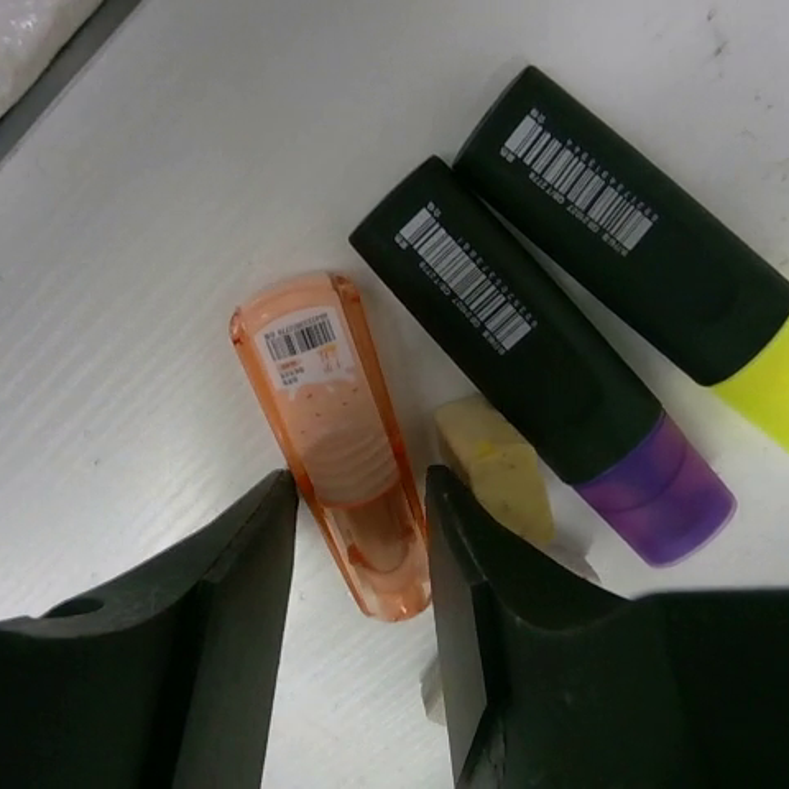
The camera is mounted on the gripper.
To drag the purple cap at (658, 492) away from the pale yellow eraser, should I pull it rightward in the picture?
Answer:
yes
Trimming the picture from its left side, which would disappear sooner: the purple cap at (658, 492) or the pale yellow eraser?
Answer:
the pale yellow eraser
